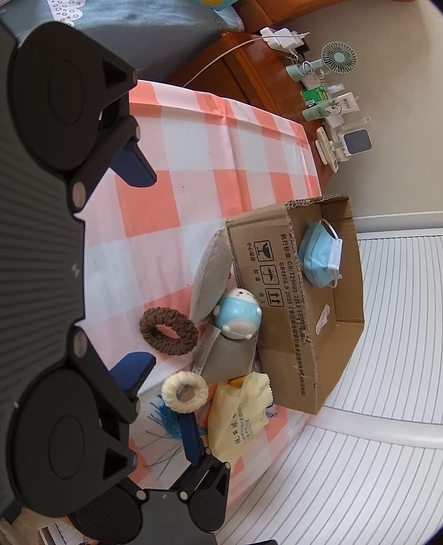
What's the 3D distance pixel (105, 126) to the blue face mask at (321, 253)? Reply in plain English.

Looks like 30.1 centimetres.

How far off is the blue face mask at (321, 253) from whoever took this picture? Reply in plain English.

Roughly 31.4 centimetres.

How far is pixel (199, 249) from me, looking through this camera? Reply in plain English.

24.2 centimetres, roughly.

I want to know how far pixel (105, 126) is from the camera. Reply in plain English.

Somewhere near 7.6 centimetres.

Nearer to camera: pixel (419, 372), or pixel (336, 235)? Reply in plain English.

Closer: pixel (336, 235)

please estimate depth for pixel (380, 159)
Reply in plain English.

About 71.4 centimetres.

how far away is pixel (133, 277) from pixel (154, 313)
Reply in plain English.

Roughly 3.5 centimetres in a straight line.

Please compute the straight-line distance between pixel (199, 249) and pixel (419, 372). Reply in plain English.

About 56.2 centimetres.

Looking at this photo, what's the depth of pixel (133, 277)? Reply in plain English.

Somewhere near 19.4 centimetres.

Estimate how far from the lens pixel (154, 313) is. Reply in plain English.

Roughly 18.1 centimetres from the viewpoint.

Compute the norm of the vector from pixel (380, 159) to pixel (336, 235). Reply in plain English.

I'd say 65.8 centimetres.

